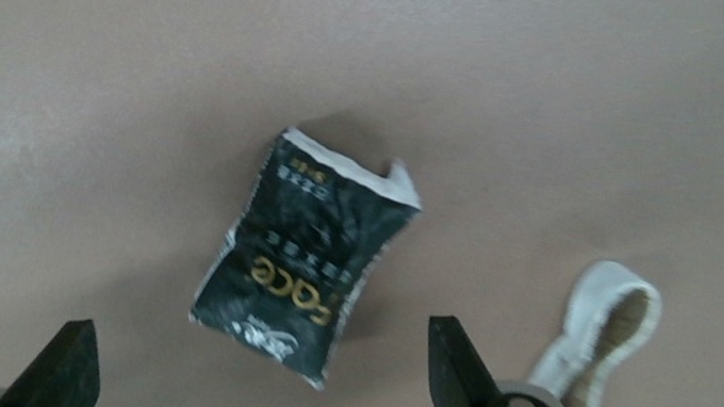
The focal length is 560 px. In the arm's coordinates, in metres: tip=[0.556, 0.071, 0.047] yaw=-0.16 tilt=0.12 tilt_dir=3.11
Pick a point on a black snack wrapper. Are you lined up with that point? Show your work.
Black snack wrapper: at (305, 260)
Where the gripper would land: (279, 286)
Gap right in the image ≈ 0.009 m
Gap up in the image ≈ 0.009 m
Image right, in the arm's axes = (cos(yaw), sin(yaw)) = (cos(-0.16), sin(-0.16)) = (0.987, -0.159)
Image up, in the arm's axes = (-sin(yaw), cos(yaw)) = (0.159, 0.987)
Move = gap right × image right + gap up × image up = 0.009 × (0.987, -0.159) + 0.009 × (0.159, 0.987) = (0.010, 0.007) m
New position = tip + move = (0.556, 0.071) + (0.010, 0.007) = (0.566, 0.078) m
Distance to move = √(0.010² + 0.007²) = 0.012 m
Lined up (within 0.02 m)? 0.012 < 0.02, so yes
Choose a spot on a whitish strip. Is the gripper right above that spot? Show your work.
Whitish strip: at (602, 319)
Where the gripper would land: (279, 286)
Gap right in the image ≈ 0.114 m
Gap up in the image ≈ -0.016 m
Image right, in the arm's axes = (cos(yaw), sin(yaw)) = (cos(-0.16), sin(-0.16)) = (0.987, -0.159)
Image up, in the arm's axes = (-sin(yaw), cos(yaw)) = (0.159, 0.987)
Move = gap right × image right + gap up × image up = 0.114 × (0.987, -0.159) + (-0.016) × (0.159, 0.987) = (0.110, -0.034) m
New position = tip + move = (0.556, 0.071) + (0.110, -0.034) = (0.666, 0.037) m
Distance to move = √(0.110² + (-0.034)²) = 0.115 m
Lined up (within 0.02 m)? 0.115 ≥ 0.02, so no
